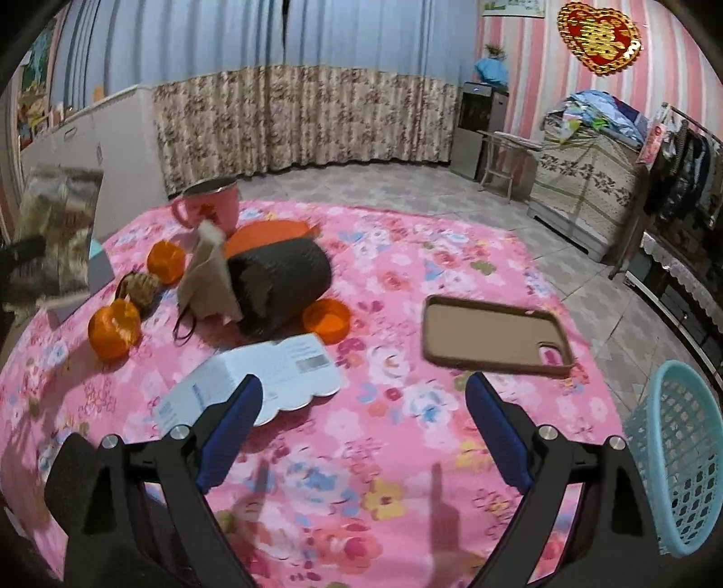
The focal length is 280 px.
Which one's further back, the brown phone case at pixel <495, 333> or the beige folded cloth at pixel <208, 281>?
The brown phone case is more distant.
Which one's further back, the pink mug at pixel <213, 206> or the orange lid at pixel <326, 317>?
The pink mug is more distant.
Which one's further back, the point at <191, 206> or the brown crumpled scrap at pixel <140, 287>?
The point at <191, 206> is more distant.
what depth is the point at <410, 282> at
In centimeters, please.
28.2 cm from the camera.
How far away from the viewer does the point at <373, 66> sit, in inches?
Maybe 71.5 in.
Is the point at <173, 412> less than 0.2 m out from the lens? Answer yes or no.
Yes.
